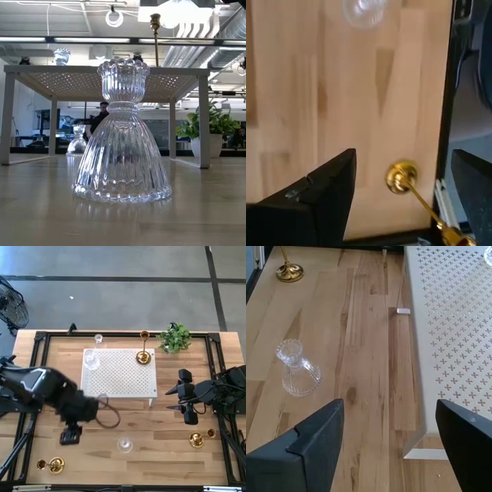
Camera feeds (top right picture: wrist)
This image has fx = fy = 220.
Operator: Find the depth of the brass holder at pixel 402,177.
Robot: Roughly 0.415 metres
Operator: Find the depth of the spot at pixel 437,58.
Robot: Roughly 0.393 metres
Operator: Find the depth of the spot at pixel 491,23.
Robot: Roughly 0.566 metres
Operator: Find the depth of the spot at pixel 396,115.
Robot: Roughly 0.399 metres
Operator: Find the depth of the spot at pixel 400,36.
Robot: Roughly 0.372 metres
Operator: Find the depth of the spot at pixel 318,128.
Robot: Roughly 0.374 metres
